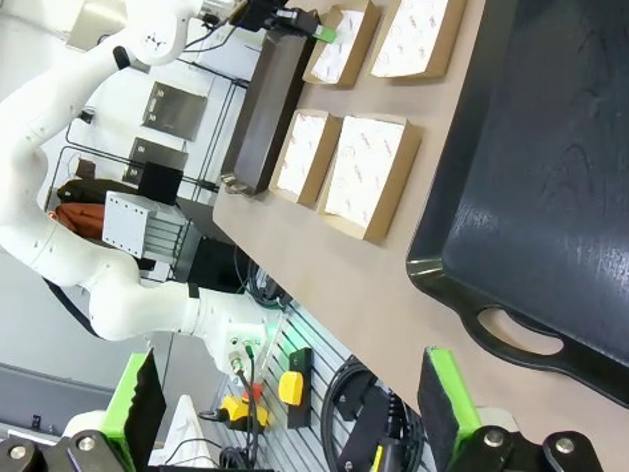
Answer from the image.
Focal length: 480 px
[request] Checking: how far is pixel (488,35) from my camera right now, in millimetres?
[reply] In this image, the depth of pixel (488,35) is roughly 433 mm.
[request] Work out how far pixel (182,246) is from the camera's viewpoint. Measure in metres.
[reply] The distance from the camera to pixel (182,246) is 2.000 m.
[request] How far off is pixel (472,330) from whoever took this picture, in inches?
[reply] The range from the camera to pixel (472,330) is 14.1 in.
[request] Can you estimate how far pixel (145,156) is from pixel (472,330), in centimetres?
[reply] The direct distance between pixel (472,330) and pixel (145,156) works out to 409.7 cm.
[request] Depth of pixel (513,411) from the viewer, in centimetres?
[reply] The distance between the lens and pixel (513,411) is 33.5 cm.
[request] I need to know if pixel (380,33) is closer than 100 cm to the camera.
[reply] Yes
